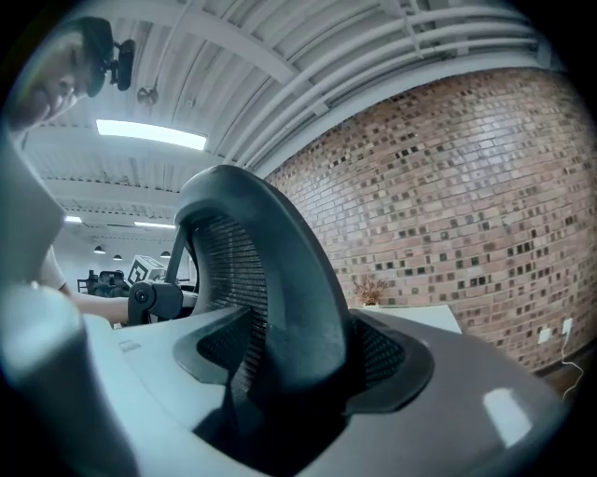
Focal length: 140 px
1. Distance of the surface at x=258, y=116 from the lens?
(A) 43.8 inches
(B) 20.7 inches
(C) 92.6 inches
A
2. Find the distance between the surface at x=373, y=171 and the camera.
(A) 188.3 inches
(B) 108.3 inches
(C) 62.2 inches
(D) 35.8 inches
D
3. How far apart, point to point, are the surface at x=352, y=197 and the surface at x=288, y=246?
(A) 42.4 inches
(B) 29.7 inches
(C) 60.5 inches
A
